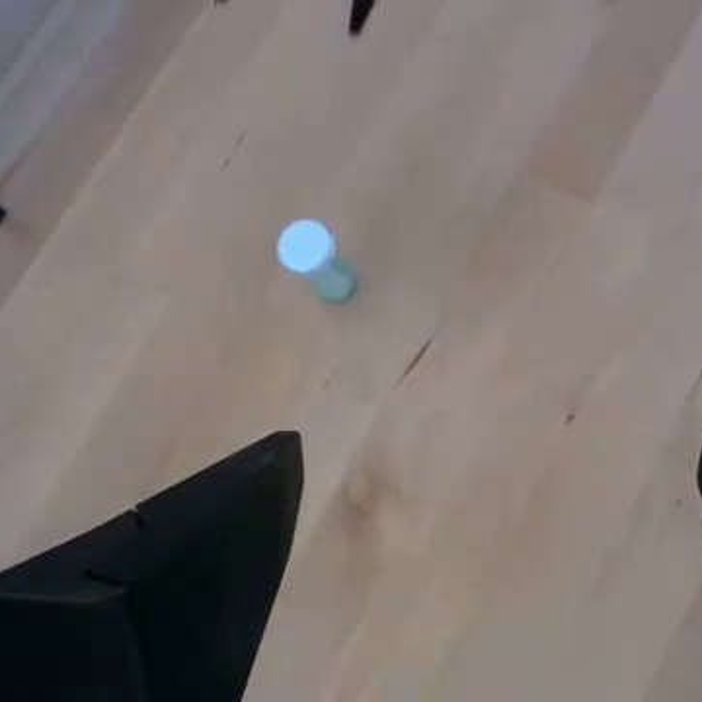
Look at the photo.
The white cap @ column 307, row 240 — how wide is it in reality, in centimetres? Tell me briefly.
Around 2.8 cm across.
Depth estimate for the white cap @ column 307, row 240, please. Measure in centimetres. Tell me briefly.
Roughly 30.7 cm.
